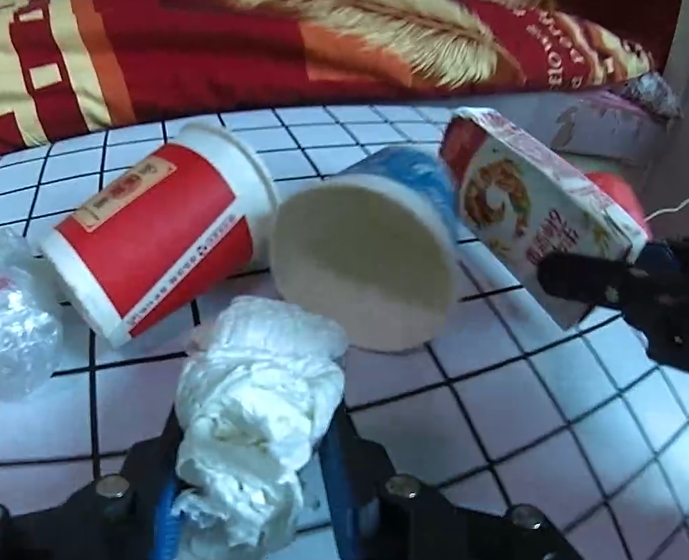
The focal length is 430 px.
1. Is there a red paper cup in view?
Yes.
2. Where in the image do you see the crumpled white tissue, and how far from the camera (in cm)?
[260, 416], 8.7 cm
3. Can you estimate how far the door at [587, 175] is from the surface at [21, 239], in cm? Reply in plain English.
No door in view, so I can't say.
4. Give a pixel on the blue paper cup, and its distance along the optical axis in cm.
[365, 270], 15.4 cm
